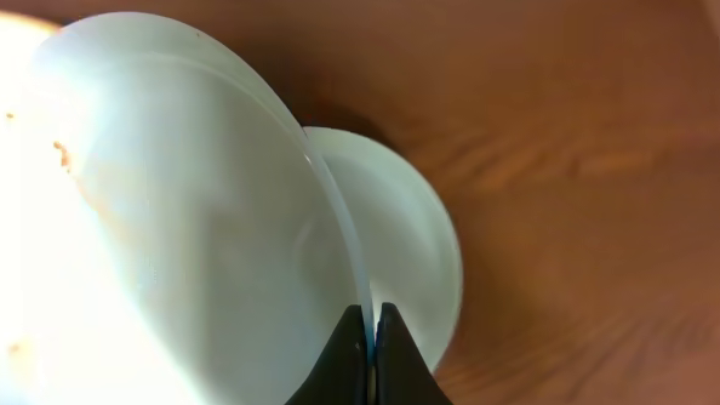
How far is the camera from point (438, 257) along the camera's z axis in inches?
11.24

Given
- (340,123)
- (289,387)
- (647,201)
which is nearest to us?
(289,387)

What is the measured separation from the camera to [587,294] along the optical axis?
34.4 centimetres

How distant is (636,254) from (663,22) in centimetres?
30.3

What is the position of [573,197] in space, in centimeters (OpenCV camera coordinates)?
(20.1, -0.5, 36.5)

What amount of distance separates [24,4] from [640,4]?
0.607m

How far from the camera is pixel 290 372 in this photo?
0.116 metres

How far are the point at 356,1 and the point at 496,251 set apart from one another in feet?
0.812

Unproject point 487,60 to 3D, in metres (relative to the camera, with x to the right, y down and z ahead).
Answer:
(0.123, -0.137, 0.371)

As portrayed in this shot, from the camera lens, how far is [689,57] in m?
0.463

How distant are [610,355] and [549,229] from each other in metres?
0.119

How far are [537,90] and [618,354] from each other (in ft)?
0.828

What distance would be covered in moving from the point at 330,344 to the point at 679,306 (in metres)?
0.438

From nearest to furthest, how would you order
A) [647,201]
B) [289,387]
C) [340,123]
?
[289,387], [340,123], [647,201]

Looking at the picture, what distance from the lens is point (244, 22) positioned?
30.7 centimetres

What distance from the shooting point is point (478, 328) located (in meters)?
0.308

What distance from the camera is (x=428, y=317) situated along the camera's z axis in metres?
0.279

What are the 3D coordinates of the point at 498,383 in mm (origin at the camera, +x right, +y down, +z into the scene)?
(107, 140, 303)

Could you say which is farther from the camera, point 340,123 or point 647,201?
point 647,201

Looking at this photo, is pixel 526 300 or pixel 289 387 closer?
pixel 289 387

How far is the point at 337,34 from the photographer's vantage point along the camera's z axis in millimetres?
329

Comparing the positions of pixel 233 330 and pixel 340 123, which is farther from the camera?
pixel 340 123

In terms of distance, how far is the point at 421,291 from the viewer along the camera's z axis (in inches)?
11.06
